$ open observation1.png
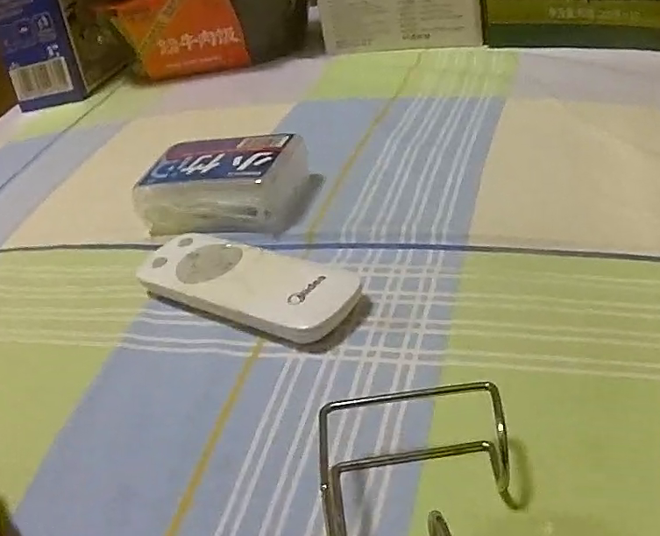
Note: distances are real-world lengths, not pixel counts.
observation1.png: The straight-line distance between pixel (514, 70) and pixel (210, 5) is 0.242 m.
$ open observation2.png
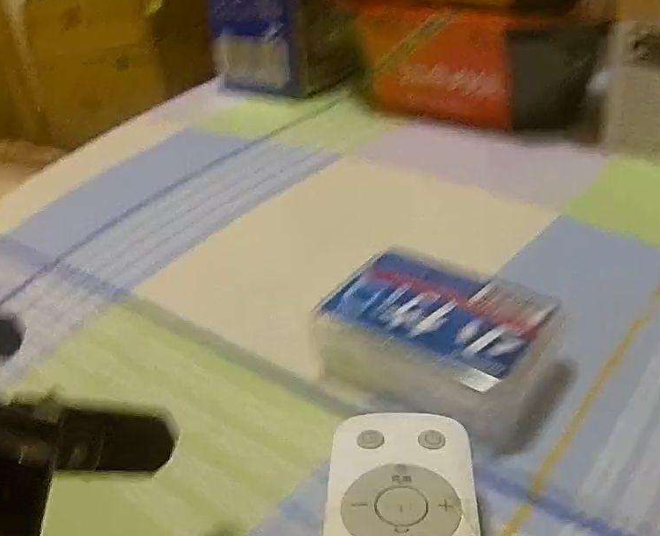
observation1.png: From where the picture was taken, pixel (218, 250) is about 0.302 m away.
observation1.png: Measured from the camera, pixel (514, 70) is 0.453 m away.
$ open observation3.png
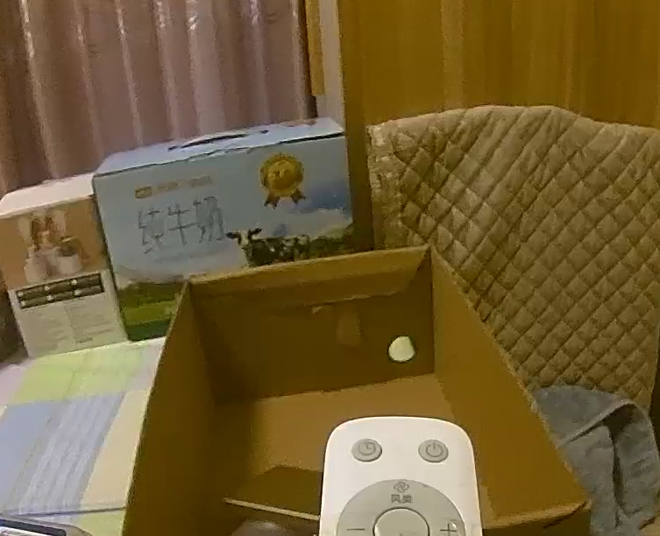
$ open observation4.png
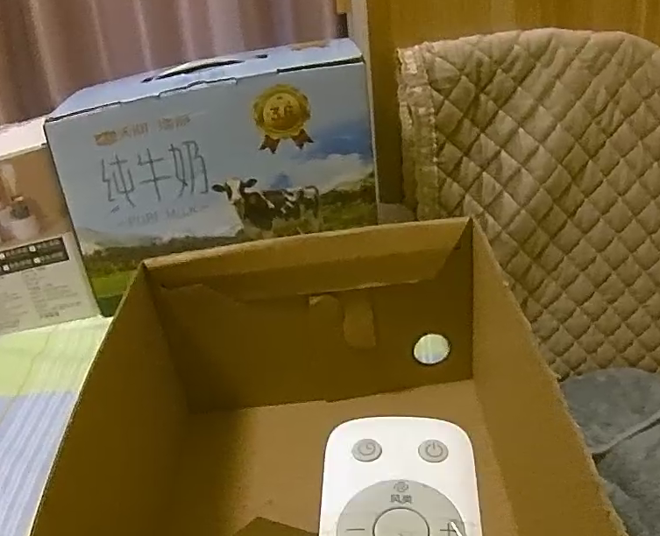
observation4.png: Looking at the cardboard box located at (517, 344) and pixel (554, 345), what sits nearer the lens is the cardboard box located at (517, 344).
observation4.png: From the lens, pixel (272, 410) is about 0.450 m away.
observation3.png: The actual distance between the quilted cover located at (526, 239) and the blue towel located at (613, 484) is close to 0.354 m.
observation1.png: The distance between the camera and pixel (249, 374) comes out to 0.248 m.
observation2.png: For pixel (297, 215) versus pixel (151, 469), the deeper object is pixel (297, 215).
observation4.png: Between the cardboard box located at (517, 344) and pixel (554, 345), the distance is 0.438 m.
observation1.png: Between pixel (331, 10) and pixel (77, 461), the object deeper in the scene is pixel (331, 10).
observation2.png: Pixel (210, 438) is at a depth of 0.230 m.
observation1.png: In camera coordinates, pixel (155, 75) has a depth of 0.561 m.
